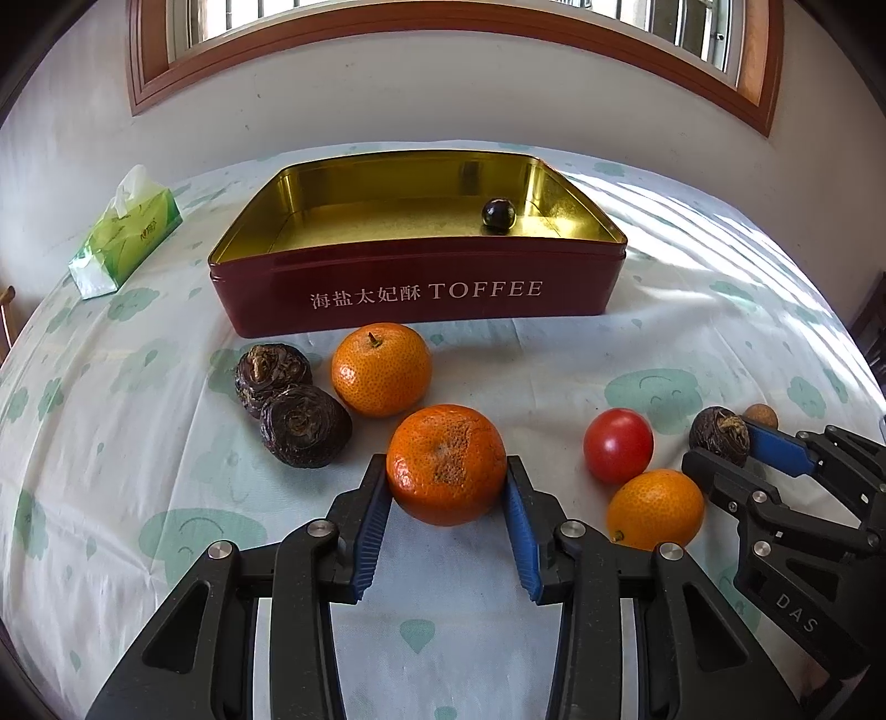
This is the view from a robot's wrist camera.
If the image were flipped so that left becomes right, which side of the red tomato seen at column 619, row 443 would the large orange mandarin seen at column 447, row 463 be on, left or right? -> right
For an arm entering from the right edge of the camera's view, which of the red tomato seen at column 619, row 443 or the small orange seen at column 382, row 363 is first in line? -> the red tomato
